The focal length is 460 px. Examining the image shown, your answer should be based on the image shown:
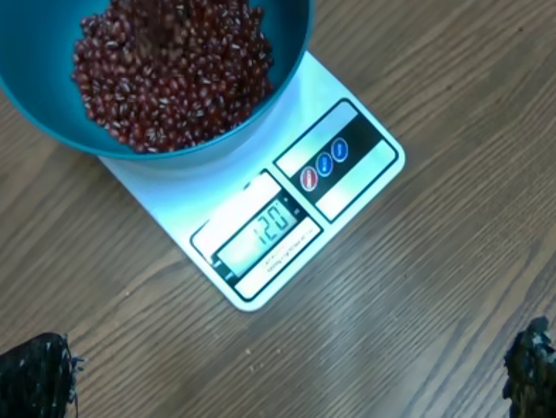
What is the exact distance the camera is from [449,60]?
337mm

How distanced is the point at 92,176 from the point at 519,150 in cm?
30.4

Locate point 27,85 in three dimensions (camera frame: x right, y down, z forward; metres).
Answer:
(-0.133, -0.065, 0.246)

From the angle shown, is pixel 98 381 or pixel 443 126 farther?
pixel 443 126

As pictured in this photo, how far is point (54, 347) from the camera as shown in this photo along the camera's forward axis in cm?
9.2

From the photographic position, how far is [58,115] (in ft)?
0.85

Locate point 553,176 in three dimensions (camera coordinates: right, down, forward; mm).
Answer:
(198, -23, 320)

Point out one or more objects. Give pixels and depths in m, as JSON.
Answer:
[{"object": "beans", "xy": [174, 63], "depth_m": 0.278}, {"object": "bowl", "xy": [26, 27], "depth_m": 0.258}, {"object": "scale", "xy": [337, 204], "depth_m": 0.301}]

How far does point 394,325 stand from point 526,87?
202 mm

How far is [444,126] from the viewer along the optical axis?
327mm

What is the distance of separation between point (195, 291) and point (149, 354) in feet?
0.16

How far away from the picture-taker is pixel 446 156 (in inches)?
12.72

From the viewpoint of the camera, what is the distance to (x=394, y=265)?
309 millimetres

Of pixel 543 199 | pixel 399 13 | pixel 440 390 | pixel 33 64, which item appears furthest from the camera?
pixel 399 13

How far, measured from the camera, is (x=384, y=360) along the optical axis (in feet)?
0.98

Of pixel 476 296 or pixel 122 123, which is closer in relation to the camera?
pixel 122 123

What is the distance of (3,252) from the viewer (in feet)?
1.03

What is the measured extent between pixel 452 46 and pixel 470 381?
24.0 centimetres
